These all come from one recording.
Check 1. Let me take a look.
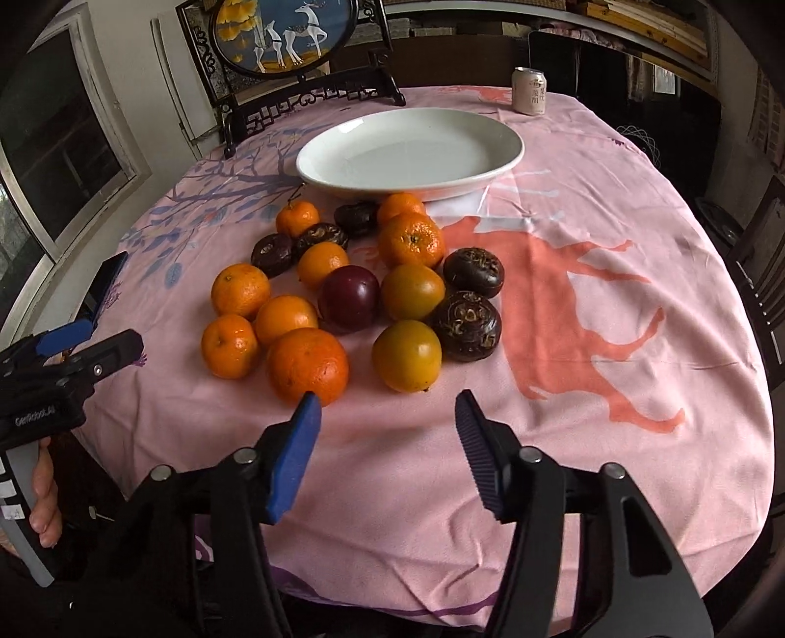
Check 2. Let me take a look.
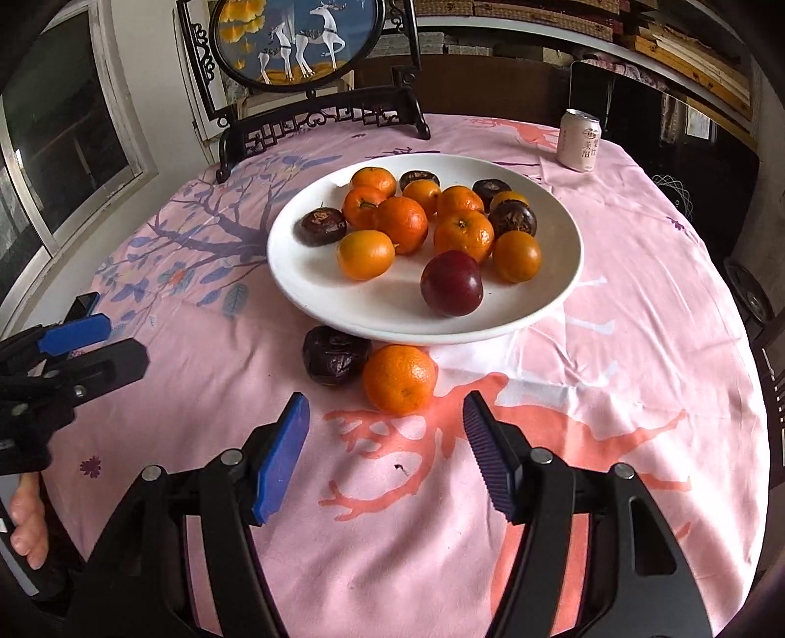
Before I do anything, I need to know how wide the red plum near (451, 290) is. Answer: 3.7 cm
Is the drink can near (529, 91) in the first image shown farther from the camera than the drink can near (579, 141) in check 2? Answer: Yes
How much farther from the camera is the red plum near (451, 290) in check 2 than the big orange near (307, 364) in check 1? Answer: 2.7 cm
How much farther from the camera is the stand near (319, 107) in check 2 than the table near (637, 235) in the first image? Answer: 24.2 cm
